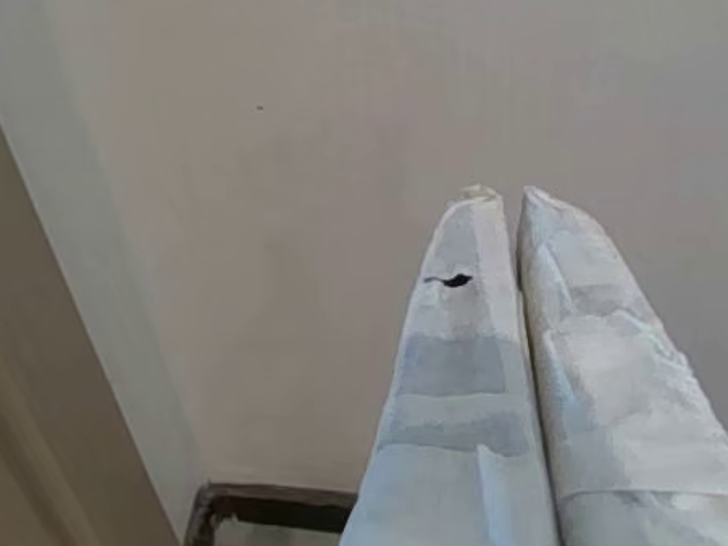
the spot at (241, 448) distance from viewpoint	84.7 centimeters
the spot at (16, 430) distance from viewpoint	57.0 centimeters
the spot at (128, 328) distance from viewpoint	70.2 centimeters
the spot at (396, 159) distance from viewpoint	58.5 centimeters
the spot at (691, 107) distance from viewpoint	52.2 centimeters
the spot at (349, 139) distance from viewpoint	58.1 centimeters
the spot at (263, 325) z-depth	72.2 centimeters
spatial distance the spot at (241, 448) to the spot at (396, 159)	35.1 centimeters
